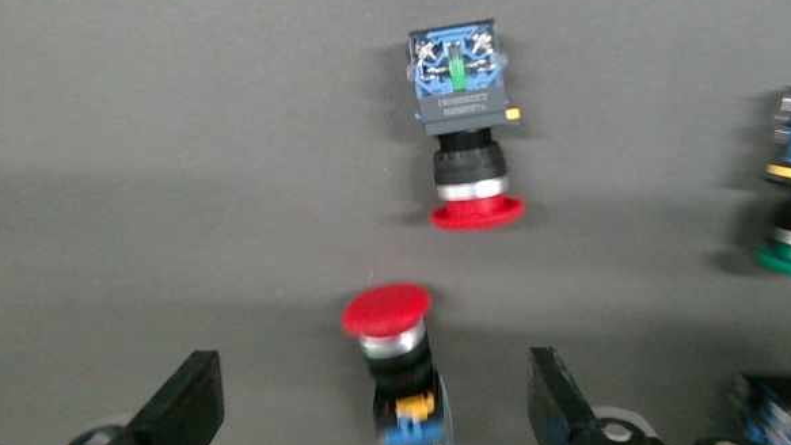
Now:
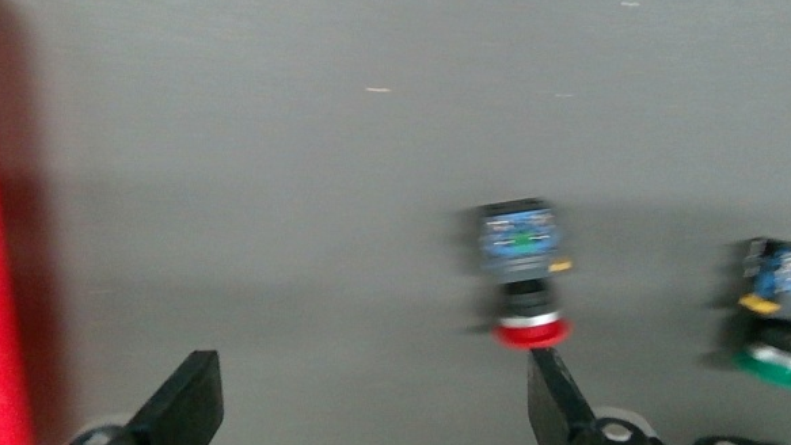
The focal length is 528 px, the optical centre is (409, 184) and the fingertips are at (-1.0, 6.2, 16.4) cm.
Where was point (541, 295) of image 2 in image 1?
[485, 153]
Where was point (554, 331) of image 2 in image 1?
[505, 206]
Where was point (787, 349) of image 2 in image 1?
out of view
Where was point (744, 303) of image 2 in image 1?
[775, 173]
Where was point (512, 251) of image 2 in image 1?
[443, 88]
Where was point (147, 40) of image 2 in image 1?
out of view
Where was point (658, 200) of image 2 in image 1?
[653, 31]
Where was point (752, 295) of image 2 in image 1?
[786, 163]
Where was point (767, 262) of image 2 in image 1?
out of view
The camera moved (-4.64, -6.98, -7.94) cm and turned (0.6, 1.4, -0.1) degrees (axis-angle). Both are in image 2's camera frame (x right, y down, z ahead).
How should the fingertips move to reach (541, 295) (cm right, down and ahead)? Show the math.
In image 1: (485, 153)
Lens distortion: small
With the camera's turn undone = (485, 153) rotated by (-0.6, -1.4, 0.1) degrees = (472, 159)
Disparity in y = 159 - 295 = -136 px
Pixels from centre = 159 - 184 = -25 px
Depth = (focal length * move down - pixels from centre * move ahead) / disparity = (528 * (-6.98) - (-25) * (-7.94)) / (-136) = (-3685.44 - 198.5) / (-136) = -3883.94 / (-136) = 28.6 cm
Right of the camera = (x - centre x) * depth / focal length = (541 - 409) * 28.6 / 528 = 7.2 cm
Down from the camera = (y - centre y) * depth / focal length = (295 - 184) * 28.6 / 528 = 6.0 cm
From the fingertips = (right, down, depth) - fingertips = (7.2, 6.0, 28.6) - (-1.0, 6.2, 16.4) = (8.2, -0.2, 12.2) cm
If I closed now, would that point be between the fingertips? no
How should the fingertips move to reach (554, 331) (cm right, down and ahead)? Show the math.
In image 1: (505, 206)
Lens distortion: small
With the camera's turn undone = (505, 206) rotated by (-0.6, -1.4, 0.1) degrees = (492, 212)
Disparity in y = 212 - 331 = -119 px
Pixels from centre = 212 - 184 = 28 px
Depth = (focal length * move down - pixels from centre * move ahead) / disparity = (528 * (-6.98) - 28 * (-7.94)) / (-119) = (-3685.44 - (-222.32)) / (-119) = -3463.12 / (-119) = 29.1 cm
Right of the camera = (x - centre x) * depth / focal length = (554 - 409) * 29.1 / 528 = 8.0 cm
Down from the camera = (y - centre y) * depth / focal length = (331 - 184) * 29.1 / 528 = 8.1 cm
From the fingertips = (right, down, depth) - fingertips = (8.0, 8.1, 29.1) - (-1.0, 6.2, 16.4) = (9.0, 1.9, 12.7) cm
If I closed now, would that point be between the fingertips? no
